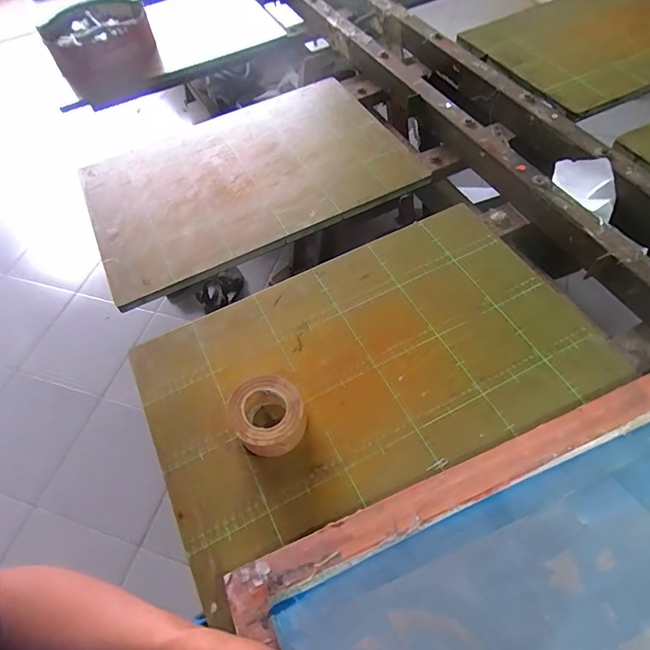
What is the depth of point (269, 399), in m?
0.507
